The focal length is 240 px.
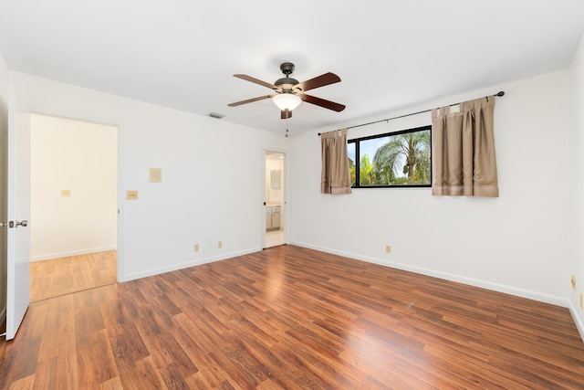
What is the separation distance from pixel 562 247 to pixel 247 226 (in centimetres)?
443

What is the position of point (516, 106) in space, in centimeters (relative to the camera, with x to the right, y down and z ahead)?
(266, -105, 281)

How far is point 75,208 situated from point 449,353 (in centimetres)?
620

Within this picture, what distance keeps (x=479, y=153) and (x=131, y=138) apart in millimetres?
4632

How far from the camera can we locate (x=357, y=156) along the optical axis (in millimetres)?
4398

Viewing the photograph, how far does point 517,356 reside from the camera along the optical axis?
1.80m

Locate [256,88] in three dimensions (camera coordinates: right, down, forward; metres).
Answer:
(-0.44, -1.33, 2.96)

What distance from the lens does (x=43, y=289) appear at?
3.02 metres

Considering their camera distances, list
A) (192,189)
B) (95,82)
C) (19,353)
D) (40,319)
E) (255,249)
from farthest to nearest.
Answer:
1. (255,249)
2. (192,189)
3. (95,82)
4. (40,319)
5. (19,353)

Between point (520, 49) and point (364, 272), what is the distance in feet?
10.1

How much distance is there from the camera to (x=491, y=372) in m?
1.64

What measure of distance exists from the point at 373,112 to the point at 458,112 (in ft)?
3.89

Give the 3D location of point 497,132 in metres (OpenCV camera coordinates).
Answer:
(2.54, -0.77, 2.94)

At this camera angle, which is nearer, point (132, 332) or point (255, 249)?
point (132, 332)

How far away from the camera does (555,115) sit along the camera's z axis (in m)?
2.60

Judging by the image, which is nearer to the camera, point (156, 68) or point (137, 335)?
point (137, 335)

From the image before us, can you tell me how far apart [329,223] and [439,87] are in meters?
2.86

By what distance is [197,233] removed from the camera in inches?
160

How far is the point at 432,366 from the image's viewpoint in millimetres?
1695

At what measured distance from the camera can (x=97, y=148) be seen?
15.9 feet

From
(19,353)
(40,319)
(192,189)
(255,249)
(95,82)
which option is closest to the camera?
(19,353)

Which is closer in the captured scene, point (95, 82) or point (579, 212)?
point (579, 212)

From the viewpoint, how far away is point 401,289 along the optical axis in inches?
119
